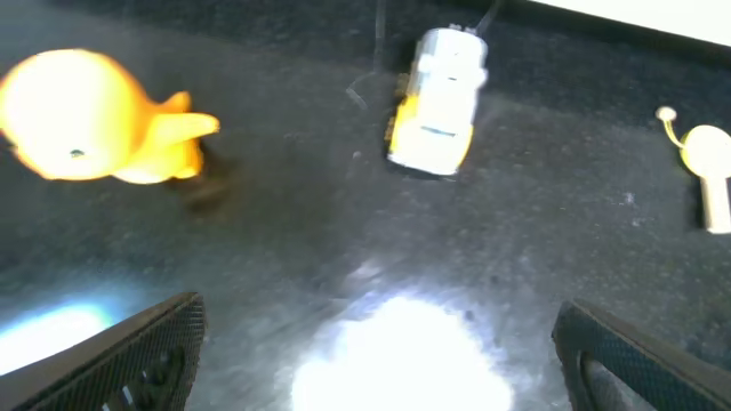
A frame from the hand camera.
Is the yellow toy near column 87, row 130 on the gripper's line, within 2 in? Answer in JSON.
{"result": false}
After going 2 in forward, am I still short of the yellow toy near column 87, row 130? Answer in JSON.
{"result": true}
